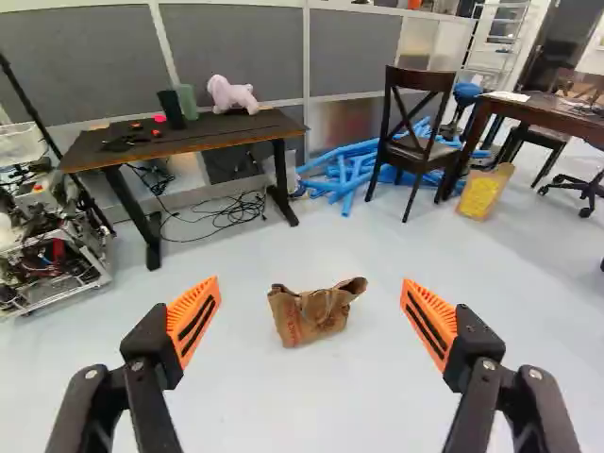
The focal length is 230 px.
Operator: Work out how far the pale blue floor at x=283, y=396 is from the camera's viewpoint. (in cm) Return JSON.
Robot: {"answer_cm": 83}
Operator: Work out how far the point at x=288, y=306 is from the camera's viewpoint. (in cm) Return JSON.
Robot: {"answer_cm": 82}
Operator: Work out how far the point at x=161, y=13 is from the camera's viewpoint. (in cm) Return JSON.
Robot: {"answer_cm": 111}
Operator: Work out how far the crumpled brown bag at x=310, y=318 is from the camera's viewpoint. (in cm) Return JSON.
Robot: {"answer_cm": 90}
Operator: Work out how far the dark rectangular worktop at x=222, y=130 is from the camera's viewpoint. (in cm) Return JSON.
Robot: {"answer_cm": 116}
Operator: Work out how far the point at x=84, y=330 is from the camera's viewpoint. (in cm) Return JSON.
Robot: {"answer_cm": 100}
